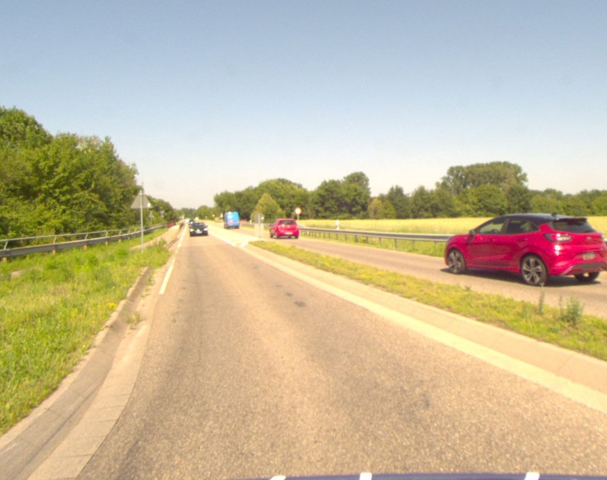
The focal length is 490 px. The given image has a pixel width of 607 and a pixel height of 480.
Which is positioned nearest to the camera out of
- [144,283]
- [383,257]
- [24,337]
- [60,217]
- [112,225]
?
[24,337]

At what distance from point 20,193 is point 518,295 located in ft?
95.9

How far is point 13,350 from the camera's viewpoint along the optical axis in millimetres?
6631

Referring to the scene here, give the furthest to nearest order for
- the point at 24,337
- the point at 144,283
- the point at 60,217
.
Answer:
the point at 60,217 → the point at 144,283 → the point at 24,337

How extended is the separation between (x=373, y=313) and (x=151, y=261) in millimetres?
12897

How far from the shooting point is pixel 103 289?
1158 cm

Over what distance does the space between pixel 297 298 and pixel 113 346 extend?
13.6 feet

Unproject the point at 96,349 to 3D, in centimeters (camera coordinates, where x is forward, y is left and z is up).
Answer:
(660, 250, -135)

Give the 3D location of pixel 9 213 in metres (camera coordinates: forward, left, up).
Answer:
(27.00, 14.44, 1.36)

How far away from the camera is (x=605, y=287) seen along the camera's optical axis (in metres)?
8.37

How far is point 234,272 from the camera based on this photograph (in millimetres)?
15996

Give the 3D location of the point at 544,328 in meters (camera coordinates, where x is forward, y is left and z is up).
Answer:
(5.92, -3.09, -1.13)

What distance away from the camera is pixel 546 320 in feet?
20.6

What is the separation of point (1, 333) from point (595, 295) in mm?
10141

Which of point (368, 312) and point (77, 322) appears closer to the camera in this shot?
point (77, 322)

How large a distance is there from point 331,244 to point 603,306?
20.9m

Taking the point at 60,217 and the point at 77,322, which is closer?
the point at 77,322

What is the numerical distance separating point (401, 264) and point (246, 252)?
31.1 ft

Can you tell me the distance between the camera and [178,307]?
10127 millimetres

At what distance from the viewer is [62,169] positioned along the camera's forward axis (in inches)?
1421

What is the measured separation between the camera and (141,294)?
11971 millimetres

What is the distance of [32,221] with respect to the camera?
27442 mm
